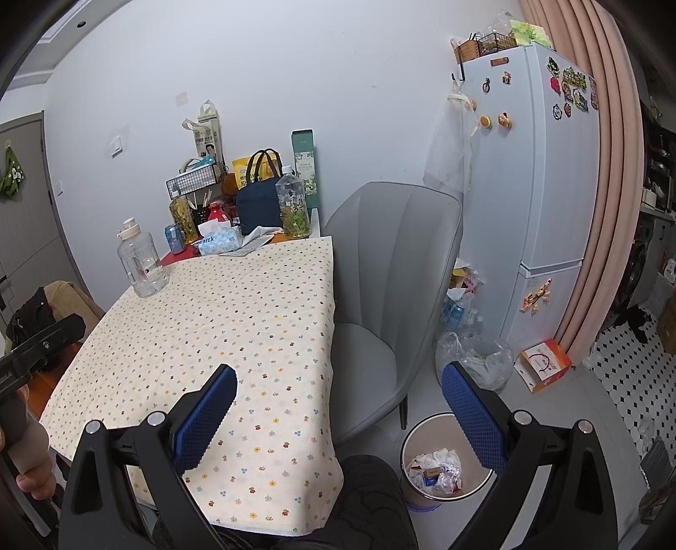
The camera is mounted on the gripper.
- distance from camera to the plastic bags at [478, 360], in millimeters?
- 949 mm from the camera.
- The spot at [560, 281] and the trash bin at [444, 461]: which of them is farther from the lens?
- The spot at [560, 281] is deeper.
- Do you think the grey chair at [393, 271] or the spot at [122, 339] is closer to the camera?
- It's the spot at [122, 339].
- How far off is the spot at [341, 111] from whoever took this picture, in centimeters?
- 94.7 cm, roughly.
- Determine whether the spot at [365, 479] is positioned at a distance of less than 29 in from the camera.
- Yes.
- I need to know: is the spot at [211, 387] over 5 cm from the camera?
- Yes.
